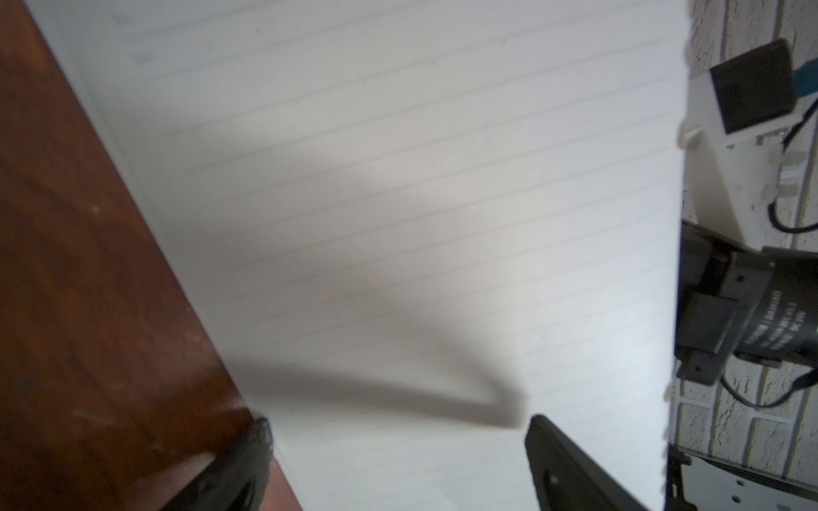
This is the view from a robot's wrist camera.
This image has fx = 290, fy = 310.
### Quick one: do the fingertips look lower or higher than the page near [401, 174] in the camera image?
lower

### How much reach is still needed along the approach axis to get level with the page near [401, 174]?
1 cm

